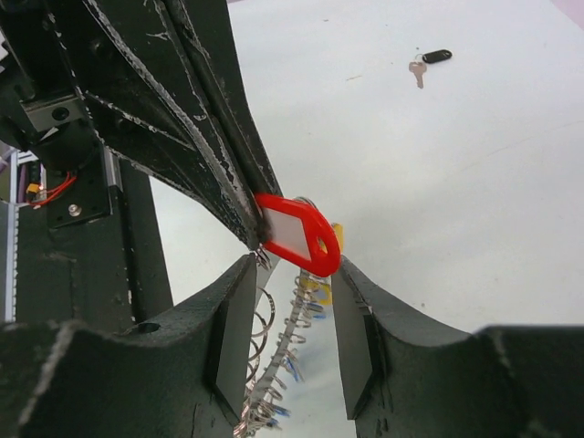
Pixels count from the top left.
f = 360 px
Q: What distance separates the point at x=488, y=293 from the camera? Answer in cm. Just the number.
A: 37.8
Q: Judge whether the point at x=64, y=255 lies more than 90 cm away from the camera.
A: No.
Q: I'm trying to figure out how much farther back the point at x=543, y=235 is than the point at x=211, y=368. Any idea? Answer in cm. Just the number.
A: 33.4
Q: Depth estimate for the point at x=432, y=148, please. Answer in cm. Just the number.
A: 46.4
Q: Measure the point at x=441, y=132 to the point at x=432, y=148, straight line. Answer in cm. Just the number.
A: 3.1
